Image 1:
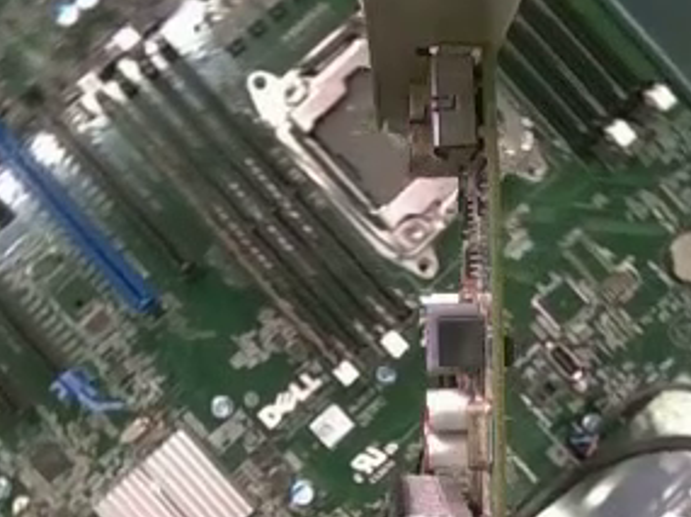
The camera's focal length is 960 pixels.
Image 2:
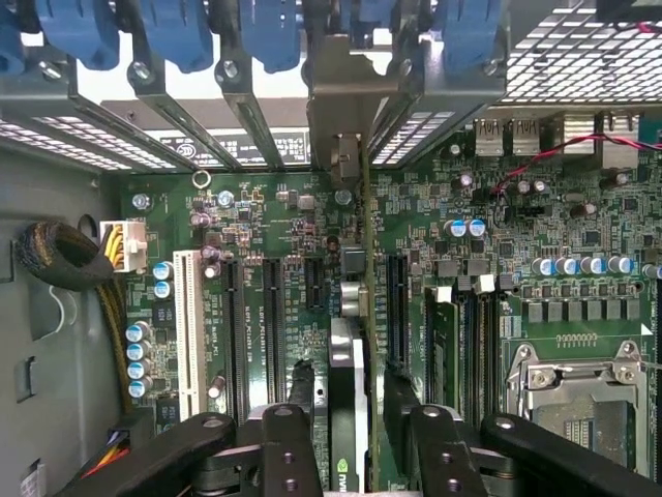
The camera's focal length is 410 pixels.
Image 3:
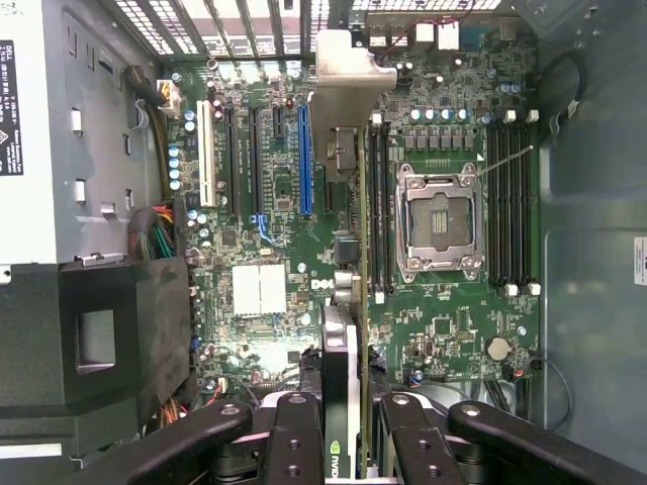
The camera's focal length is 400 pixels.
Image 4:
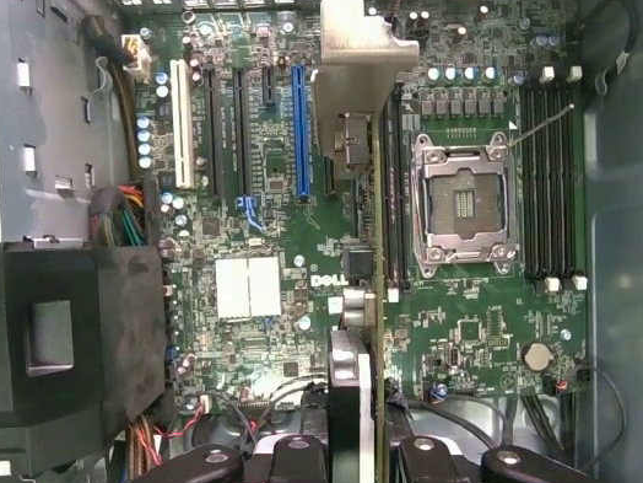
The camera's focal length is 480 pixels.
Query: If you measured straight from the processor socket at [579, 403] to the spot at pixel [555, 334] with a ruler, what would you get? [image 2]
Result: approximately 3.8 cm
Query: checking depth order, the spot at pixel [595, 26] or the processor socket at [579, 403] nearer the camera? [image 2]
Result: the spot at pixel [595, 26]
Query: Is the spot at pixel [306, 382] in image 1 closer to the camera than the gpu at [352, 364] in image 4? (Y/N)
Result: N
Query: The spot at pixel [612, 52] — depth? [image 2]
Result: approximately 12.3 cm
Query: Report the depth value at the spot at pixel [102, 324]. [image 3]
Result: approximately 21.1 cm
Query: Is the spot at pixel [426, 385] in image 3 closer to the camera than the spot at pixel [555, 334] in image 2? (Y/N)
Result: N
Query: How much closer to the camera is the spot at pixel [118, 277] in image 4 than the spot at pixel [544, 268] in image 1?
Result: 10.8 cm
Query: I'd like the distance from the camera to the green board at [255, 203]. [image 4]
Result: approximately 34.4 cm
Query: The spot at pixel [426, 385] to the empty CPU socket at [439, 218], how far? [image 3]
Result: approximately 14.8 cm
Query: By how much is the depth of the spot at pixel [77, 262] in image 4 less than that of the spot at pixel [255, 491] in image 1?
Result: 13.2 cm
